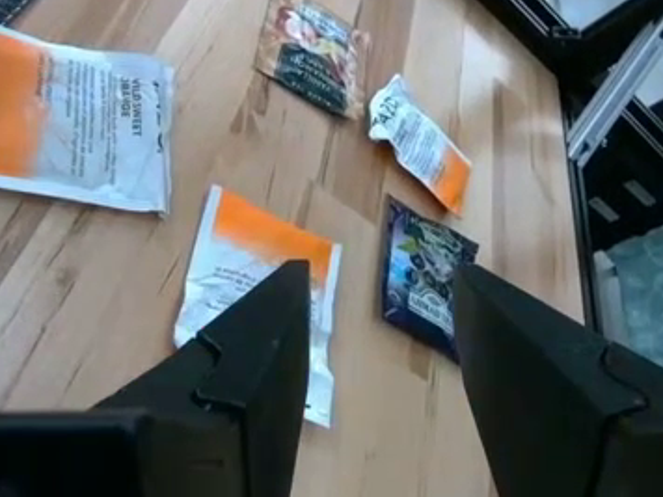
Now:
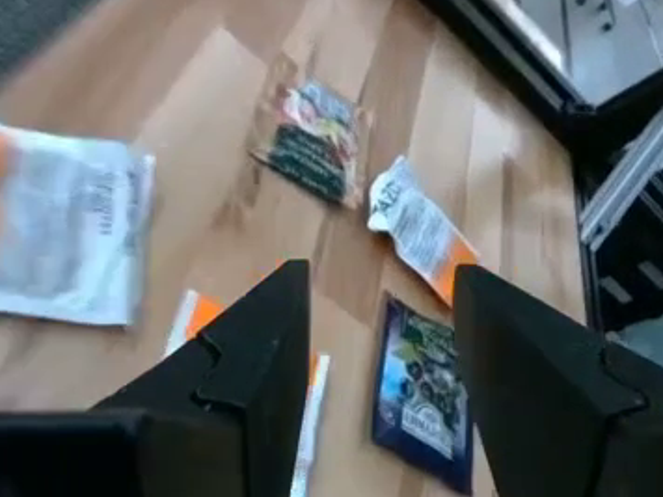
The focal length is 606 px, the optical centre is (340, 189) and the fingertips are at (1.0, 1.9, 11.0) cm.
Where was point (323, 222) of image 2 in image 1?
[328, 132]
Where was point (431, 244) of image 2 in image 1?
[428, 154]
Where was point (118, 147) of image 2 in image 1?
[141, 60]
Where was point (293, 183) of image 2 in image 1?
[298, 96]
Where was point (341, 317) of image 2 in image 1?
[349, 214]
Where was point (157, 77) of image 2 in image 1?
out of view
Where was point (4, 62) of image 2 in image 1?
out of view
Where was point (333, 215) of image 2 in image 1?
[337, 126]
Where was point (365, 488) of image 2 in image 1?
[379, 356]
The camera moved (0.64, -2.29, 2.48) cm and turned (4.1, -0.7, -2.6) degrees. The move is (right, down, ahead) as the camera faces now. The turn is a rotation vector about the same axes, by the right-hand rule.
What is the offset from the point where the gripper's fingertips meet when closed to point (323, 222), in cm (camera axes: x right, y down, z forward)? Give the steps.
Match in image 1: (328, 132)
Lens distortion: small
Corrected for the turn = (328, 132) rotated by (-4.1, 0.7, 2.6) degrees = (337, 175)
Shift in y = 175 − 222 = -47 px
Pixels from centre = 175 − 189 = -14 px
Depth = (focal length × move down − pixels from centre × move ahead) / shift = (606 × (-2.29) − (-14) × 2.48) / (-47) = (-1387.74 − (-34.72)) / (-47) = -1353.02 / (-47) = 28.8 cm
Right of the camera = (x − centre x) × depth / focal length = (323 − 340) × 28.8 / 606 = -0.8 cm
Down from the camera = (y − centre y) × depth / focal length = (222 − 189) × 28.8 / 606 = 1.6 cm
Offset = (right, down, depth) − fingertips = (-0.8, 1.6, 28.8) − (1.0, 1.9, 11.0) = (-1.8, -0.3, 17.8) cm
Would the fingertips close on that exact spot? no
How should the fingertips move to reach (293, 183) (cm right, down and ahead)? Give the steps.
Match in image 1: (298, 96)
Lens distortion: small
Corrected for the turn = (298, 96) rotated by (-4.1, 0.7, 2.6) degrees = (309, 138)
Shift in y = 138 − 183 = -45 px
Pixels from centre = 138 − 189 = -51 px
Depth = (focal length × move down − pixels from centre × move ahead) / shift = (606 × (-2.29) − (-51) × 2.48) / (-45) = (-1387.74 − (-126.48)) / (-45) = -1261.26 / (-45) = 28.0 cm
Right of the camera = (x − centre x) × depth / focal length = (293 − 340) × 28.0 / 606 = -2.2 cm
Down from the camera = (y − centre y) × depth / focal length = (183 − 189) × 28.0 / 606 = -0.3 cm
Offset = (right, down, depth) − fingertips = (-2.2, -0.3, 28.0) − (1.0, 1.9, 11.0) = (-3.2, -2.2, 17.0) cm
Would the fingertips close on that exact spot? no
